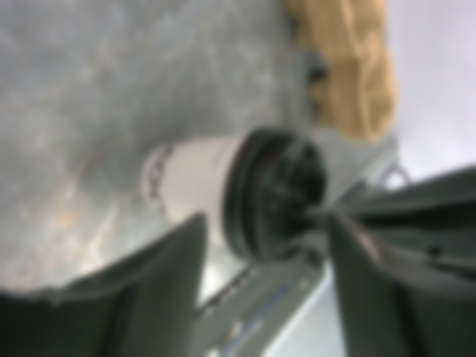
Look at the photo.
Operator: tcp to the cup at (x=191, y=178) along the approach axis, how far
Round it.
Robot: 5 centimetres.
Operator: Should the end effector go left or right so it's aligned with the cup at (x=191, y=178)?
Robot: Left.
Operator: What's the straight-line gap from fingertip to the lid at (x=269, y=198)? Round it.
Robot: 3 centimetres.
